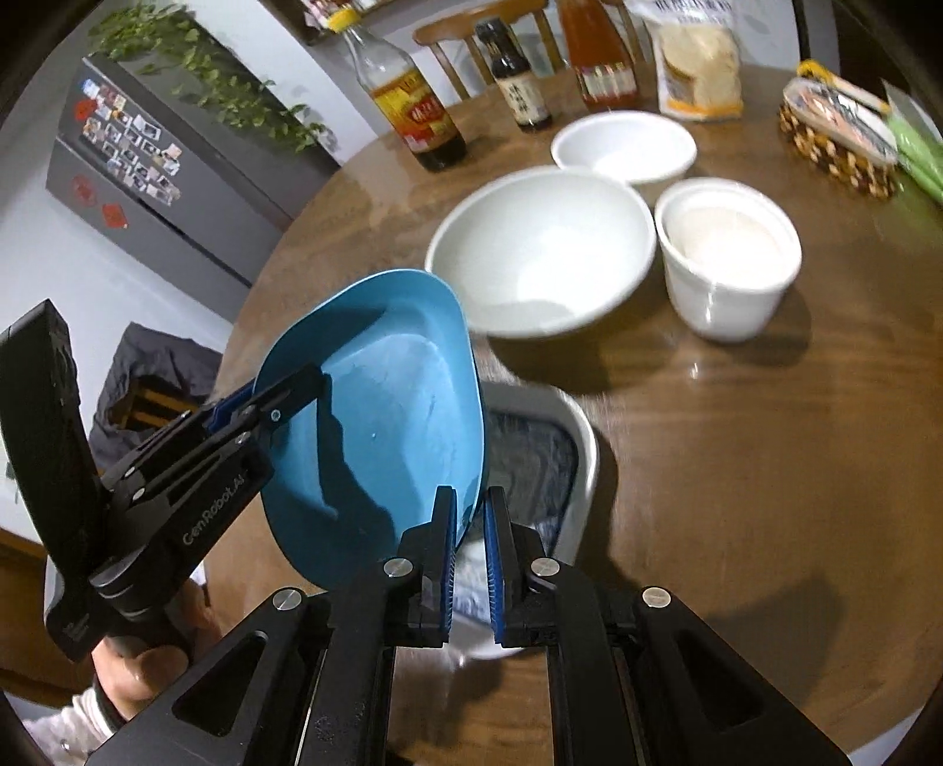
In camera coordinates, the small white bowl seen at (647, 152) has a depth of 0.226 m.
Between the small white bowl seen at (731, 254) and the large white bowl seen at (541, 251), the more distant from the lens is the large white bowl.
